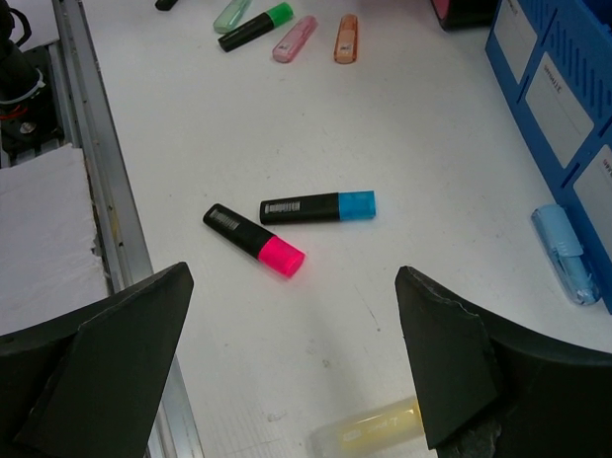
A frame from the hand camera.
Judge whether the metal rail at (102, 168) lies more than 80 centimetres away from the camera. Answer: no
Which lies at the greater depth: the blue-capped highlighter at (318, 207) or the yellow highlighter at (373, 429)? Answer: the blue-capped highlighter
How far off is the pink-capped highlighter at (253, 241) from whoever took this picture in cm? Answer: 34 centimetres
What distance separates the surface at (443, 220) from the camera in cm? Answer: 34 centimetres
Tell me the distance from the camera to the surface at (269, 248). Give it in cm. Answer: 33 centimetres
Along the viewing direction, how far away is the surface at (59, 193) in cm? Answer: 42 centimetres
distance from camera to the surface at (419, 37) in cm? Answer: 47 centimetres
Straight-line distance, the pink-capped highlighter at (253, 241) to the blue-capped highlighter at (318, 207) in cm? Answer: 6 centimetres
